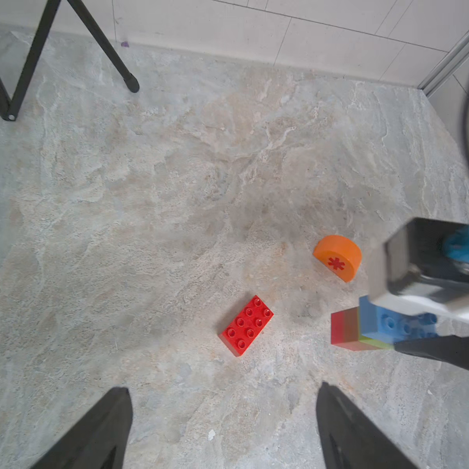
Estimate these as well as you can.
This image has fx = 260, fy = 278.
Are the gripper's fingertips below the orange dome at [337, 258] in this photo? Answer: yes
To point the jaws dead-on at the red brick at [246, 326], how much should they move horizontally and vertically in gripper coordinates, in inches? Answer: 0.9 right, then 4.8 down
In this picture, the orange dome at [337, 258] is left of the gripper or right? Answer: right
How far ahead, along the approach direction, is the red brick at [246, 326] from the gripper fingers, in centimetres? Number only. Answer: 16.3
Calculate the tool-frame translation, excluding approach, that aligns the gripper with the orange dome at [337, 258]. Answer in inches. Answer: 6.0 right, then 3.5 down
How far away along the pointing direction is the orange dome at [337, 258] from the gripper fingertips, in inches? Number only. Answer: 9.9
